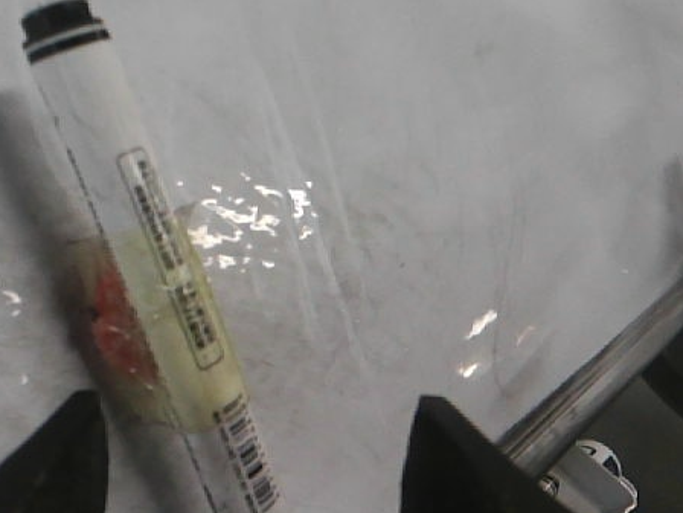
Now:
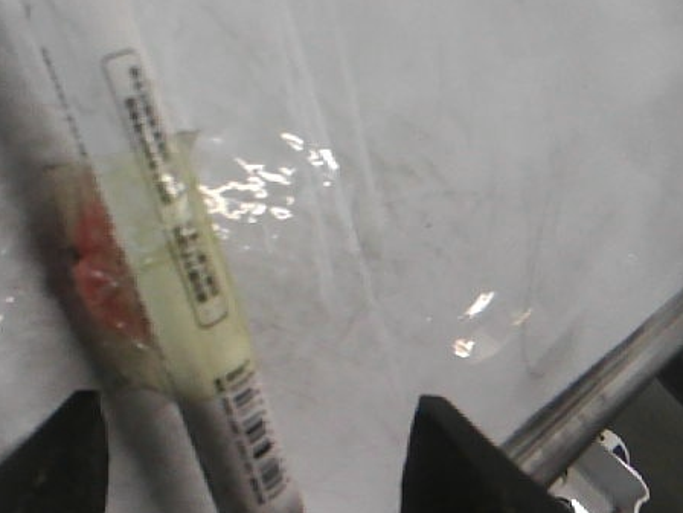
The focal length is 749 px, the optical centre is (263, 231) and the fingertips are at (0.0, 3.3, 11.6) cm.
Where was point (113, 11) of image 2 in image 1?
[125, 118]
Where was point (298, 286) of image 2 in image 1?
[284, 326]
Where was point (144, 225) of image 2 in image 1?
[151, 287]
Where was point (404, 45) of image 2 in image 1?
[374, 107]
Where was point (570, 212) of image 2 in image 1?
[535, 244]
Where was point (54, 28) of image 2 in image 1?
[77, 134]
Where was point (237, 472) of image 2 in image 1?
[233, 490]
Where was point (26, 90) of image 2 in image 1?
[51, 177]
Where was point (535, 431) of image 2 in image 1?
[509, 445]
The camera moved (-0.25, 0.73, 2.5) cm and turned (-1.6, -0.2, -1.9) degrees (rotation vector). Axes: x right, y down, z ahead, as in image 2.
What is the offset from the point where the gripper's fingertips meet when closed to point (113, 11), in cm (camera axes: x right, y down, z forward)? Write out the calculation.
In image 1: (125, 118)
Lens distortion: small
Without the rotation = (125, 118) rotated by (1.6, 0.2, 1.9) degrees = (131, 92)
Disparity in y = 92 − 11 = 81 px
Pixels from centre = 92 − 231 = -139 px
Depth = (focal length × move down − pixels from centre × move ahead) / disparity = (749 × 0.73 − (-139) × 2.5) / 81 = (546.77 − (-347.5)) / 81 = 894.27 / 81 = 11.0 cm
Right of the camera = (x − centre x) × depth / focal length = (113 − 263) × 11.0 / 749 = -2.2 cm
Down from the camera = (y − centre y) × depth / focal length = (11 − 231) × 11.0 / 749 = -3.2 cm
Offset = (right, down, depth) − fingertips = (-2.2, -3.2, 11.0) − (0.0, 3.3, 11.6) = (-2.2, -6.5, -0.6) cm
If I closed now, would that point be between the fingertips? no
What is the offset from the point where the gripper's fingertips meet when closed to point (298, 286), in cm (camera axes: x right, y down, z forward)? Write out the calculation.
In image 1: (284, 326)
Lens distortion: small
Without the rotation = (284, 326) rotated by (1.6, 0.2, 1.9) degrees = (284, 306)
Disparity in y = 306 − 286 = 20 px
Pixels from centre = 306 − 231 = 75 px
Depth = (focal length × move down − pixels from centre × move ahead) / disparity = (749 × 0.73 − 75 × 2.5) / 20 = (546.77 − 187.5) / 20 = 359.27 / 20 = 18.0 cm
Right of the camera = (x − centre x) × depth / focal length = (298 − 263) × 18.0 / 749 = 0.8 cm
Down from the camera = (y − centre y) × depth / focal length = (286 − 231) × 18.0 / 749 = 1.3 cm
Offset = (right, down, depth) − fingertips = (0.8, 1.3, 18.0) − (0.0, 3.3, 11.6) = (0.8, -2.0, 6.4) cm
If I closed now, would that point be between the fingertips? no
